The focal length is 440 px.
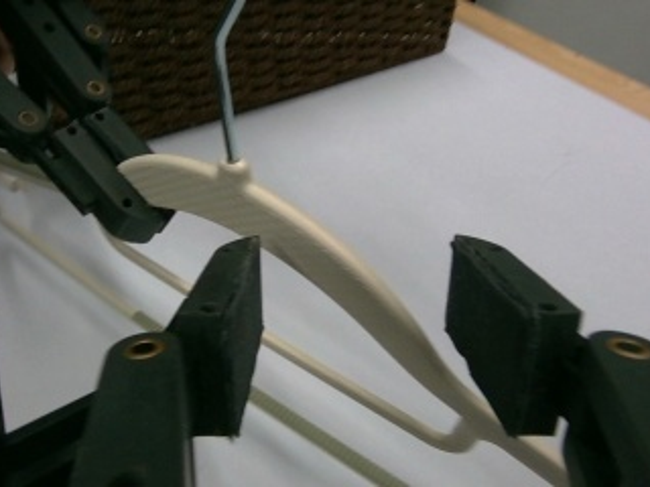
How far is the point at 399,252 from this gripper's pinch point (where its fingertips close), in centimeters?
16.8

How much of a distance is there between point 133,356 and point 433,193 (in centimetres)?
27.2

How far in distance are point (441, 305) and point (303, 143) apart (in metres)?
0.17

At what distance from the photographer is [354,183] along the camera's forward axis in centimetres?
31.8

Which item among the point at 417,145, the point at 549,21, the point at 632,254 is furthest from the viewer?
the point at 549,21

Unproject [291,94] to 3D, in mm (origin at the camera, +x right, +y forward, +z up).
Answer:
(-29, 382, 129)

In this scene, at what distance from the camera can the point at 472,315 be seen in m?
0.09

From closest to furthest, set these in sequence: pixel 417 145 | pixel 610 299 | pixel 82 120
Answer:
1. pixel 82 120
2. pixel 610 299
3. pixel 417 145

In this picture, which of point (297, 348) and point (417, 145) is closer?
point (297, 348)

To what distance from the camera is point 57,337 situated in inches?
9.26

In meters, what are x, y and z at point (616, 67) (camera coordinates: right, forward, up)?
(0.857, 1.302, 0.517)

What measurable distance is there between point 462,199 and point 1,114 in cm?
26.2

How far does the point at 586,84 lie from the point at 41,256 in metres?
0.50

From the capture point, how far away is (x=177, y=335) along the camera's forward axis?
0.07 meters

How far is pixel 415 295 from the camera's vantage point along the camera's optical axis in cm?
25.6

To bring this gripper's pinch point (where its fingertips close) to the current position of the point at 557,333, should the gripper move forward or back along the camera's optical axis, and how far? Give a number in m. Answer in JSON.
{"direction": "back", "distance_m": 0.040}

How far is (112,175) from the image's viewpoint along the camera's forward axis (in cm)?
13.7

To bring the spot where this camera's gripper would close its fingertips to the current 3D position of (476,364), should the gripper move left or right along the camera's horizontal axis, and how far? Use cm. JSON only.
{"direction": "right", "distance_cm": 2.4}

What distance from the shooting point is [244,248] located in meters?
0.10

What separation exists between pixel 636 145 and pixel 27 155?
1.328ft

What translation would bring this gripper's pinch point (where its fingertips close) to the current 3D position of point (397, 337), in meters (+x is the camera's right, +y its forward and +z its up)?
(0.011, 0.001, -0.018)

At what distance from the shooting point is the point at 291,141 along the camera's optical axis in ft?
1.15

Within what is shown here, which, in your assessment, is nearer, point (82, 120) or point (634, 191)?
point (82, 120)

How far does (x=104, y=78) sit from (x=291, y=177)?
174mm

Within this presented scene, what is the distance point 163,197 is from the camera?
5.19 inches

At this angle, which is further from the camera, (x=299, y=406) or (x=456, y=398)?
(x=299, y=406)

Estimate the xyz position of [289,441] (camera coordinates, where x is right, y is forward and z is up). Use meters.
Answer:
(-0.016, 0.202, -0.091)
